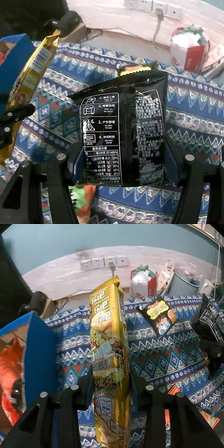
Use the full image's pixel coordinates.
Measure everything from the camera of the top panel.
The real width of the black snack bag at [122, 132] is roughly 2.5 in.
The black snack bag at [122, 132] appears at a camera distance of 3.7 in.
